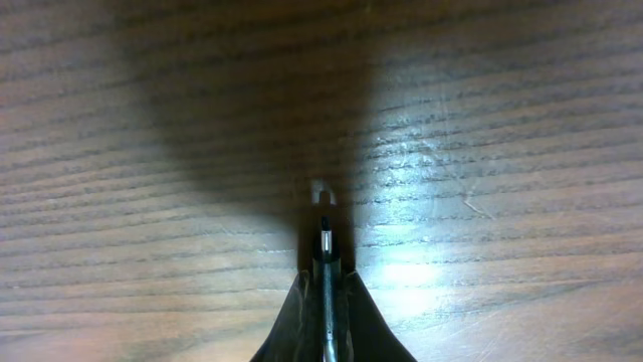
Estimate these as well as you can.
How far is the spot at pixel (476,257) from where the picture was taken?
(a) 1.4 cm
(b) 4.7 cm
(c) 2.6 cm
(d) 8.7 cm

d

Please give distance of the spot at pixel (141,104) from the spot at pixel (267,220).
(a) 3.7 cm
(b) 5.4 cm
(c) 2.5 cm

a

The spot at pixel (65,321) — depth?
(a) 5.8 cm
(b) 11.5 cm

b

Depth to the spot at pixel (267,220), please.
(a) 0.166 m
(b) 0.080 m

b

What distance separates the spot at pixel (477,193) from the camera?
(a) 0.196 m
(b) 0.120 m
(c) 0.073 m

c

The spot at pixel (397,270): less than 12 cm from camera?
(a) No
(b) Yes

b

